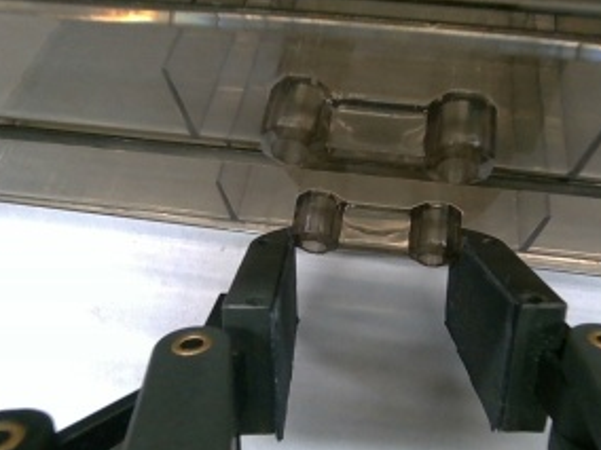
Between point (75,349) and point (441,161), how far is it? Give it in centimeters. 9.7
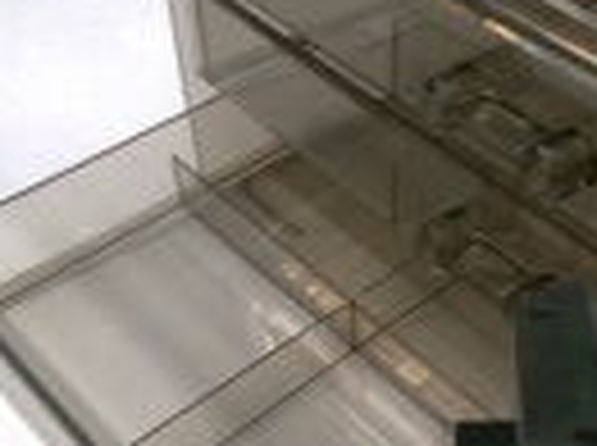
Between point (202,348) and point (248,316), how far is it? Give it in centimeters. 1.4
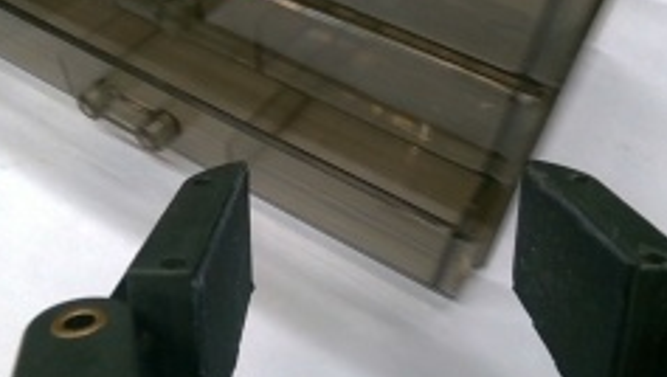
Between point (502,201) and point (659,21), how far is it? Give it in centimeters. 17.2
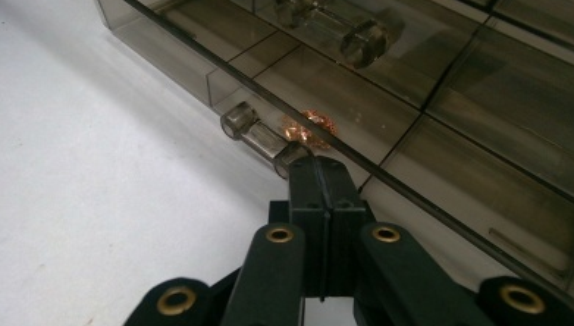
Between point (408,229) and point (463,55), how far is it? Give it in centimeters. 6.1
